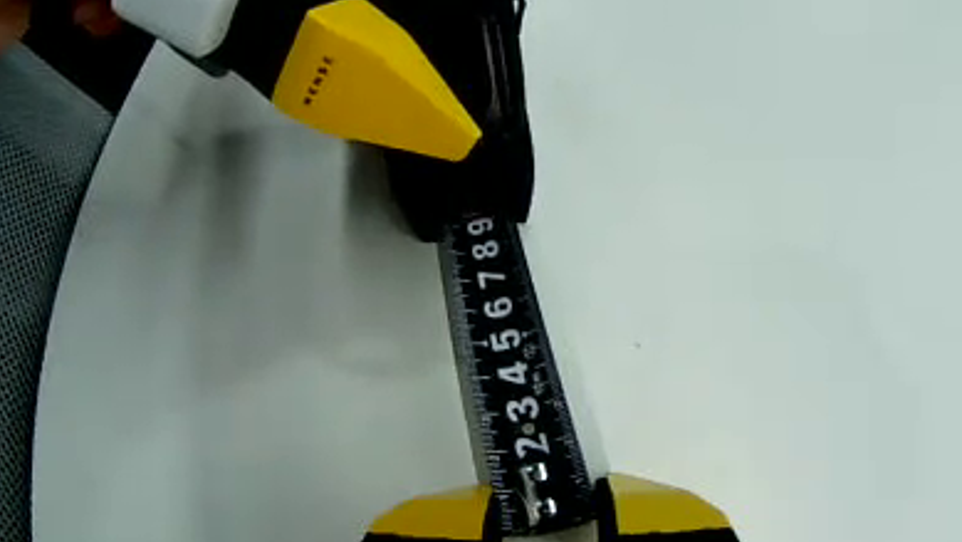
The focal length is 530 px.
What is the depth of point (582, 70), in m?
0.215
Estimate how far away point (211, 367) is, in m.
0.150
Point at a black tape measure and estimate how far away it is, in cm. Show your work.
Position in the image: (520, 419)
Opposite edges: (463, 390), (554, 363)
Size in the image = √((554 − 463)² + (390 − 363)²) = 95 px
Physical size ≈ 2.4 cm
Depth = focal length × physical size / size in the image = 530 × 2.4 / 95 = 13.4 cm
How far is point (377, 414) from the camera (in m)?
0.141
